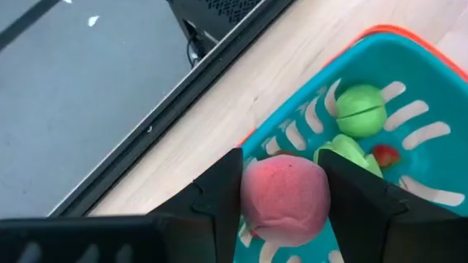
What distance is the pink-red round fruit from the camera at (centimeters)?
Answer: 8.3
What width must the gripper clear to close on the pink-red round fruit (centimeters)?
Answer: 2.9
